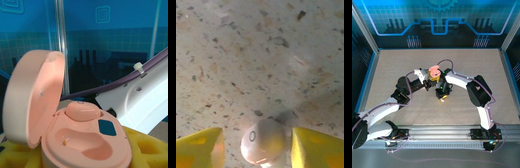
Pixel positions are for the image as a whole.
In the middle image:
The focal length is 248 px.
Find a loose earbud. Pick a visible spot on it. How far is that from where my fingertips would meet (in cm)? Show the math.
Where the fingertips would meet: pixel (257, 139), depth ≈ 9.3 cm
Loose earbud: pixel (264, 141), depth ≈ 9.7 cm
Ahead = object depth - fingertip depth = 9.7 - 9.3 = 0.4 cm
Right of the fingertips ≈ 0.3 cm
Down from the fingertips ≈ 0.2 cm
Distance = sqrt(ahead^2 + right^2 + down^2) = sqrt(0.4^2 + 0.3^2 + 0.2^2) = 0.5 cm
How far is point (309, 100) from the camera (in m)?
0.095
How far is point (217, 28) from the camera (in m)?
0.089
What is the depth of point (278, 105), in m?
0.100
